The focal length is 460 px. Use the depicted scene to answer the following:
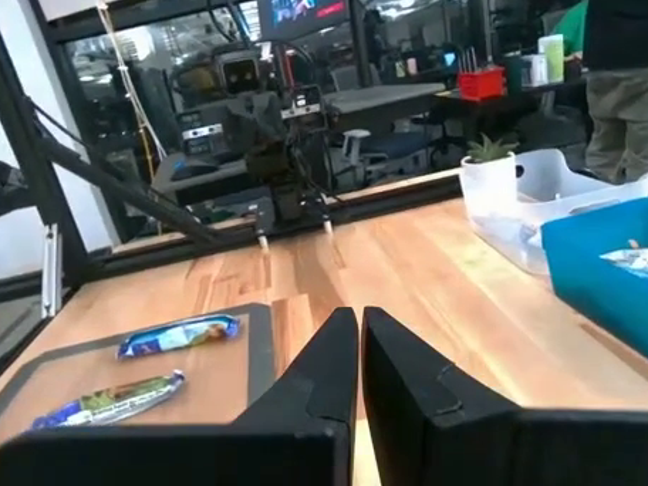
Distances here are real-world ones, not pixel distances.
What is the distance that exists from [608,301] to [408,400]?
366 millimetres

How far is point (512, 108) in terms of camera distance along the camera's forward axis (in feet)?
8.634

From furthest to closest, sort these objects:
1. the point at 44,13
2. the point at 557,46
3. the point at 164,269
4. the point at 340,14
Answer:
the point at 44,13 → the point at 557,46 → the point at 340,14 → the point at 164,269

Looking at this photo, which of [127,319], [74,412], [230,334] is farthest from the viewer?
[127,319]

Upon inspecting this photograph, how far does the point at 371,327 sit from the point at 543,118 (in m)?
3.273

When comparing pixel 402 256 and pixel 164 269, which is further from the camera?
pixel 164 269

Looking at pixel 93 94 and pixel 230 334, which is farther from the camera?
pixel 93 94

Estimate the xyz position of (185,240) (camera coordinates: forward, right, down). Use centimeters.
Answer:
(80.8, -24.5, -0.3)

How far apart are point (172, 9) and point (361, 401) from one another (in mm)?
3731

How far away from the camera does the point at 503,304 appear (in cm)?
44.7

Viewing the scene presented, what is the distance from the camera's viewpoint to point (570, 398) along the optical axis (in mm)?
311

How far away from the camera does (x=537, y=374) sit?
34.0 centimetres

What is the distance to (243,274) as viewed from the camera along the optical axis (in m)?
0.662

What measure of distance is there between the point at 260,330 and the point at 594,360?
1.017 ft

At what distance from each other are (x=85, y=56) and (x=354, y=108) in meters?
3.060

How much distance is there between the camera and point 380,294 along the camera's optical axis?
520 millimetres

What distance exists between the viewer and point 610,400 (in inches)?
11.93

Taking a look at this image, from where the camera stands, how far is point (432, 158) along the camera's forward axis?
3232mm

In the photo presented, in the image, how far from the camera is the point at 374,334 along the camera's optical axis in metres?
0.088

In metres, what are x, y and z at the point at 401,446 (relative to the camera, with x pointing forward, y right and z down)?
(0.071, 0.012, 0.031)

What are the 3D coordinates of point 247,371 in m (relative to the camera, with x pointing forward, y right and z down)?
(0.431, -0.072, 0.121)

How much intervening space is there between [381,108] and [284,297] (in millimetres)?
750

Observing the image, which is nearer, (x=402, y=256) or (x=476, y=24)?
(x=402, y=256)
